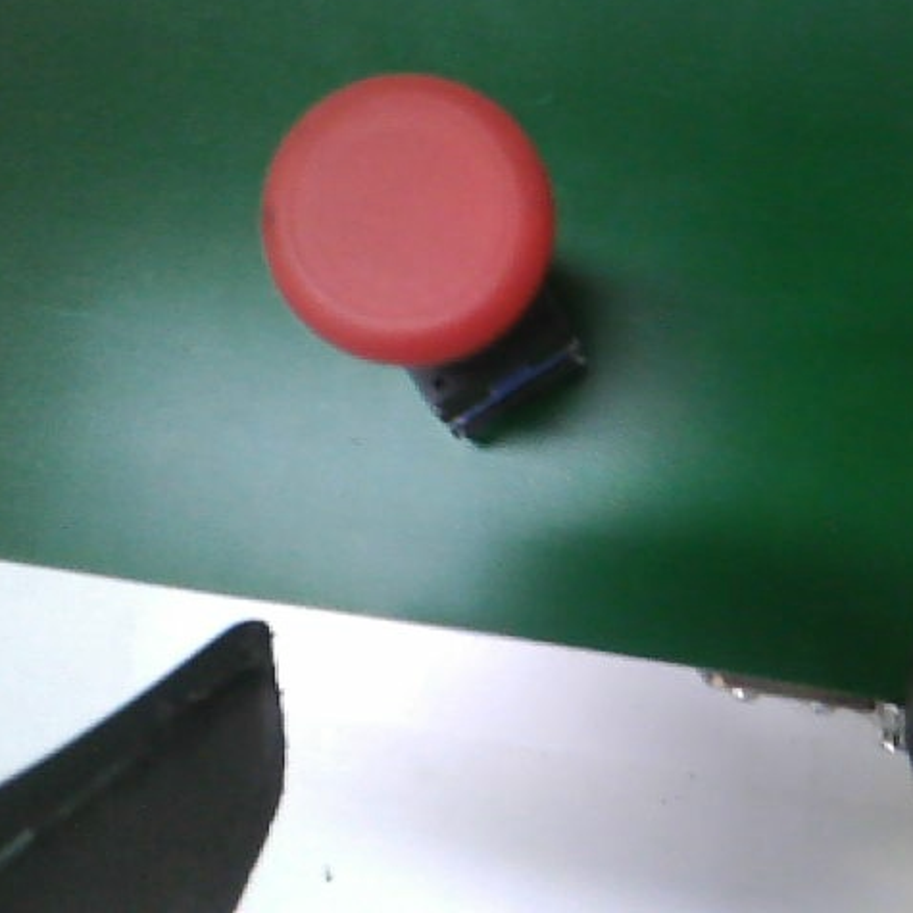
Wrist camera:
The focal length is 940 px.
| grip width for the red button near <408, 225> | 0.036 meters |
